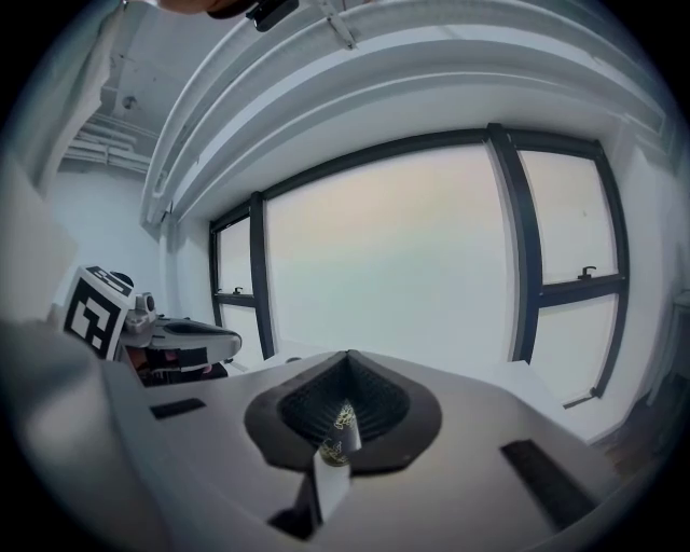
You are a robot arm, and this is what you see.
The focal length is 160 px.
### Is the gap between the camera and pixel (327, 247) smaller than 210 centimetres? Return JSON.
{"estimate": true}

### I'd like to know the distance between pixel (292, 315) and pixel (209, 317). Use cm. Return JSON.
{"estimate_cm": 132.9}

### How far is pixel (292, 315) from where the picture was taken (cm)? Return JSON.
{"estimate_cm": 118.0}

